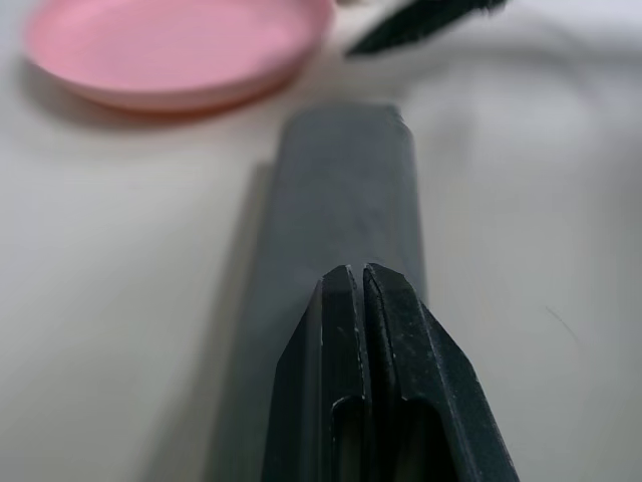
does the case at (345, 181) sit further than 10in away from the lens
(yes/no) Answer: No.
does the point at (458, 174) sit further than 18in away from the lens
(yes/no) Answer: No.
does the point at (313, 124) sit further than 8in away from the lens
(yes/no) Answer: No.
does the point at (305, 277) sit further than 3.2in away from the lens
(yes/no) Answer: Yes.
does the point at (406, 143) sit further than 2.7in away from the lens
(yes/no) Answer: Yes.
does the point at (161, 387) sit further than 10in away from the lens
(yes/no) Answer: No.
